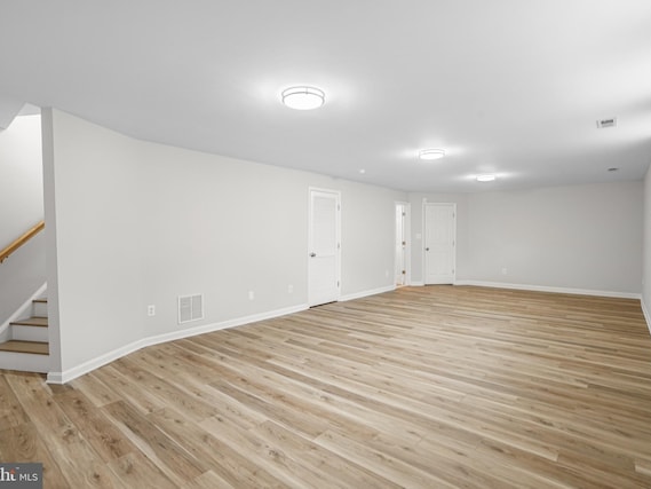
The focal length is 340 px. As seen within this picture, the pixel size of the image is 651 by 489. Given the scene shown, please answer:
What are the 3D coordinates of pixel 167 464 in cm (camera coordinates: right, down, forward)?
(-88, 123, 191)

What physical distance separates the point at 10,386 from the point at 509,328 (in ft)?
18.2

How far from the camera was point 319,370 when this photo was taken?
3.27 meters

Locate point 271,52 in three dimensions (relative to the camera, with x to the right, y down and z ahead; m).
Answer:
(-0.33, -1.17, 2.07)

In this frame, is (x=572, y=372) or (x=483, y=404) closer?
(x=483, y=404)

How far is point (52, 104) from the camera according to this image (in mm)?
2940

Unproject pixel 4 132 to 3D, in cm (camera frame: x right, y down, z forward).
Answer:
(-339, -118, 364)

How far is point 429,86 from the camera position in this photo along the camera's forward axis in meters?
2.54

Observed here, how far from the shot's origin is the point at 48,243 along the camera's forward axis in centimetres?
302

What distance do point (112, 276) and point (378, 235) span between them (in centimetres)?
534

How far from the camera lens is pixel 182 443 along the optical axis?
2.10m

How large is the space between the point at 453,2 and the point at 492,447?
2440mm

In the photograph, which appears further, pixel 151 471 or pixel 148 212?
pixel 148 212

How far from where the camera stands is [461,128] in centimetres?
355

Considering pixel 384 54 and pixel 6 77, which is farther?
pixel 6 77

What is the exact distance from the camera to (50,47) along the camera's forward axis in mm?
2052

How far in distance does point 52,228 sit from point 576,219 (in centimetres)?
910

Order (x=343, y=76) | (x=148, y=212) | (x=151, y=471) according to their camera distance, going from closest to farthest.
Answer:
(x=151, y=471), (x=343, y=76), (x=148, y=212)

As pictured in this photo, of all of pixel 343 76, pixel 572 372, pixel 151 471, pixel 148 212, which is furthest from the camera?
pixel 148 212

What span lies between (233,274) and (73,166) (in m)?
2.28

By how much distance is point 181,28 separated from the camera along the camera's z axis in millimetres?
1836

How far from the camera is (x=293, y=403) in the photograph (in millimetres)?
2610

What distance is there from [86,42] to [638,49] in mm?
3262
